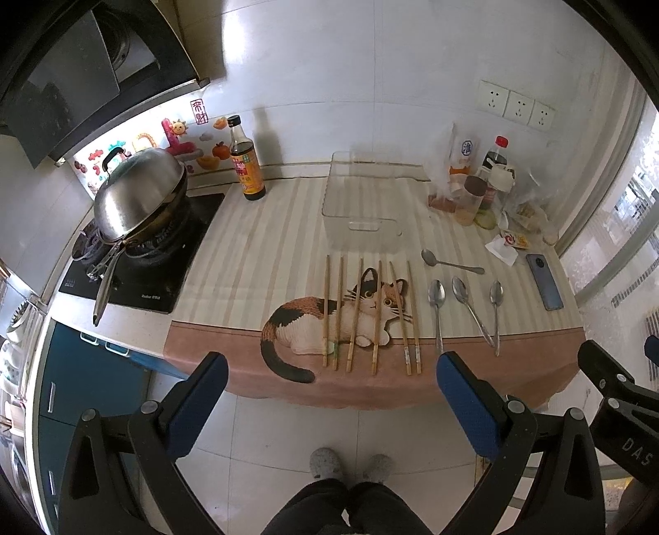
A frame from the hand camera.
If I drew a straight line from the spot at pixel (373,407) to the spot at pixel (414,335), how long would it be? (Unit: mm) About 184 mm.
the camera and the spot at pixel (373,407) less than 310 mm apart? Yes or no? no
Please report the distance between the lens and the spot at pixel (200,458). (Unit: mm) The depth is 893 mm.
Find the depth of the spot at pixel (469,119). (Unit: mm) About 483 mm.
